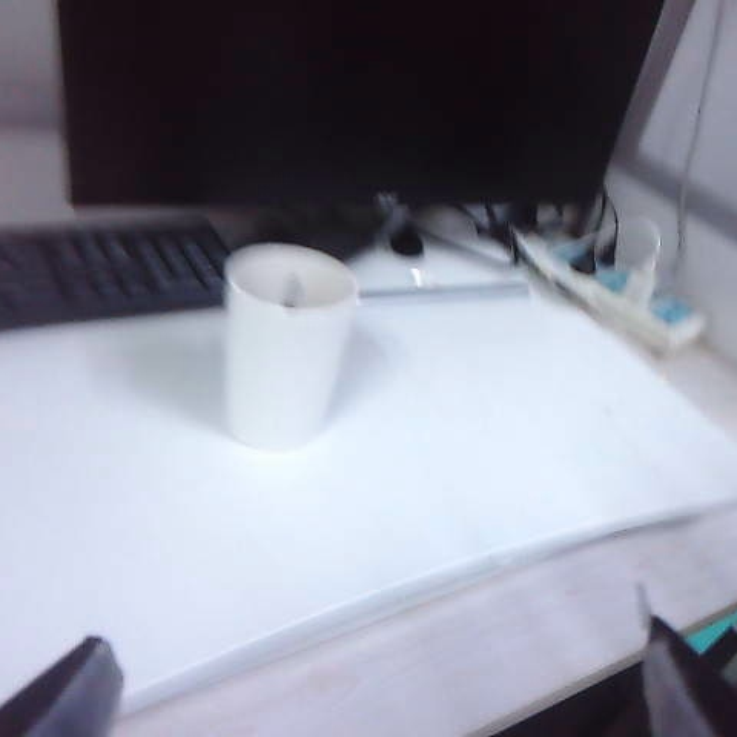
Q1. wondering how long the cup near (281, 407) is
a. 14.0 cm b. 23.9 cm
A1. a.

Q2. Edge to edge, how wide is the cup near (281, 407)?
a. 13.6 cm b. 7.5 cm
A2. b.

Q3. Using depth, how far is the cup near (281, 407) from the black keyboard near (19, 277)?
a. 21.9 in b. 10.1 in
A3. b.

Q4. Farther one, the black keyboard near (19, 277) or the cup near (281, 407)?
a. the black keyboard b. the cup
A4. a.

